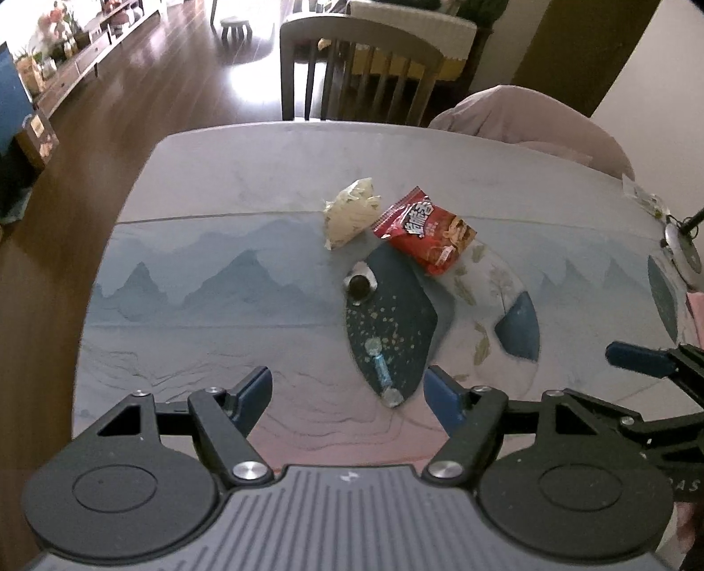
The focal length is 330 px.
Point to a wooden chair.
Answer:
(361, 63)

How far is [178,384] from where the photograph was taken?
29.0 cm

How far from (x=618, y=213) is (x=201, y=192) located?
0.756 metres

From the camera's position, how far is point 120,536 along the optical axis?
0.033 m

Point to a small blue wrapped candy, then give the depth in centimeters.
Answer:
(381, 375), 31.5 centimeters

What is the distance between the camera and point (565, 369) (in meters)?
0.352

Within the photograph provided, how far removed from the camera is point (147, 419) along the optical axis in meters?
0.072

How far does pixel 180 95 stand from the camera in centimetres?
165.4

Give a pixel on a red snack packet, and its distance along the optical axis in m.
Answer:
(426, 230), 0.372 m

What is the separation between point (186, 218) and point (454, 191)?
1.189 feet

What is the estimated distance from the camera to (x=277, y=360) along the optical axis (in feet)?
1.039

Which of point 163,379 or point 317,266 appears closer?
point 163,379

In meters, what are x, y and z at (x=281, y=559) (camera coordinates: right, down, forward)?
(-0.010, 0.040, 0.036)

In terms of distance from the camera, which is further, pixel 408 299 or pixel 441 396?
pixel 408 299

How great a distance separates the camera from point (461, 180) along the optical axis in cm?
46.1

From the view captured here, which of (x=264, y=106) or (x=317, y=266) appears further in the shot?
(x=264, y=106)

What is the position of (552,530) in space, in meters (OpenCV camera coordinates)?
(0.034, 0.041, 0.037)

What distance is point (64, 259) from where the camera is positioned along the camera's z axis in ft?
3.591

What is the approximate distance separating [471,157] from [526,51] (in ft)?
6.043

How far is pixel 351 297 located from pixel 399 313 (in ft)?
0.179
